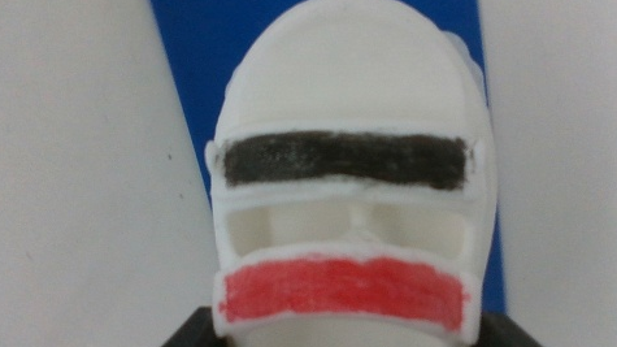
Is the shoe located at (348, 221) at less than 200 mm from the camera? yes
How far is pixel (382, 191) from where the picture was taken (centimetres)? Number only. 9.5
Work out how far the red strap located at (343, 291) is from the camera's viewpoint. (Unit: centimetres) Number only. 9.0
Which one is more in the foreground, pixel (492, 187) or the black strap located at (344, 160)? black strap located at (344, 160)
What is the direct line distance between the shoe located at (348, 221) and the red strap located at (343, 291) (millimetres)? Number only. 12
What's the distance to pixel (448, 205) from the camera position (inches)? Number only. 3.8
